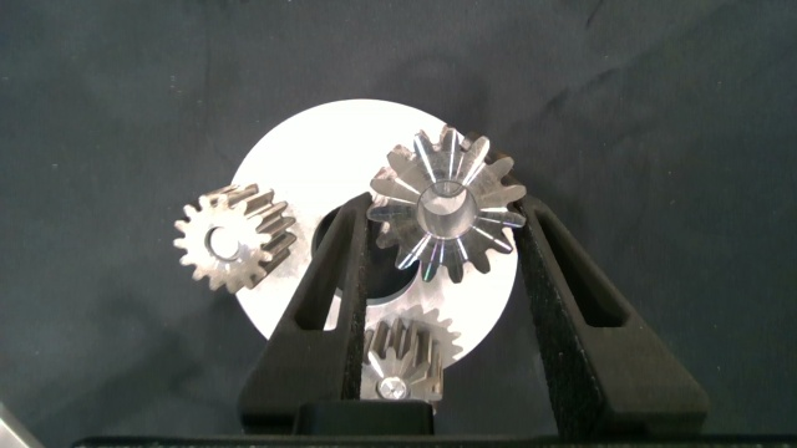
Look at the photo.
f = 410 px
If the camera's near clipping plane were pushed steadily outward, which of the star-toothed gear at pixel (443, 198) or the disc would get clipped first?
The star-toothed gear
To list the star-toothed gear at pixel (443, 198) after the smaller gear at pixel (237, 242) when naming things across the image from one edge to the other, which edge, left or right, do you begin at?
Left
Dragging a cursor across the photo from the left edge to the right edge, which would it pass first, the smaller gear at pixel (237, 242) or the star-toothed gear at pixel (443, 198)?
The smaller gear
Would a stick that only spans the distance from the camera to the smaller gear at pixel (237, 242) be long enough to touch the star-toothed gear at pixel (443, 198) from the camera?
Yes
